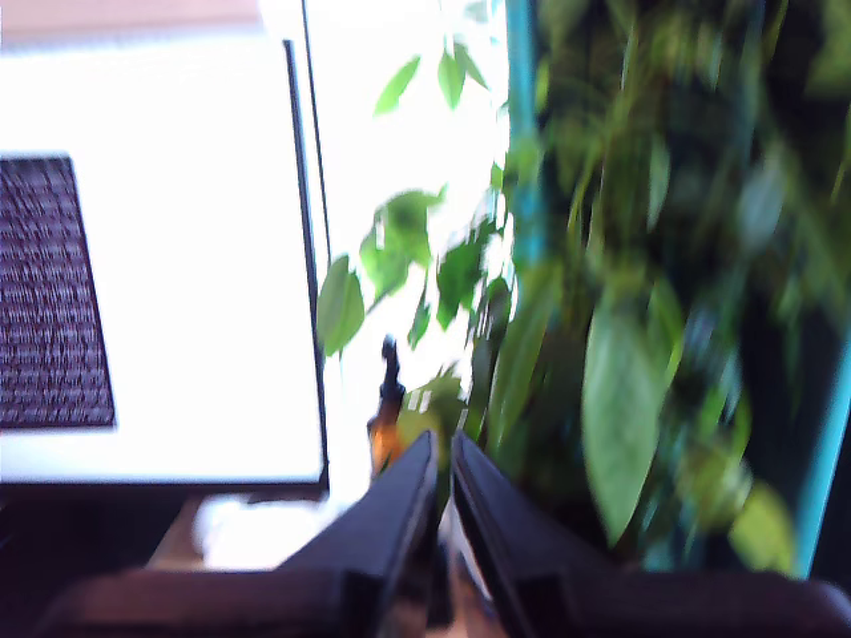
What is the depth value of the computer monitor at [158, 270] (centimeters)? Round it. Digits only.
42
